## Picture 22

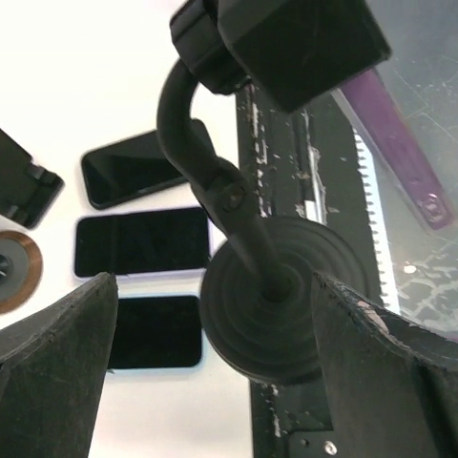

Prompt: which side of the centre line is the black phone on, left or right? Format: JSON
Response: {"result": "left"}

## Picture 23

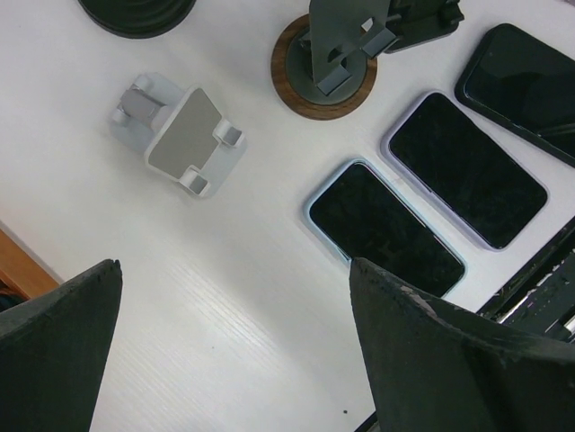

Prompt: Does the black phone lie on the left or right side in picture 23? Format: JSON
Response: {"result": "right"}

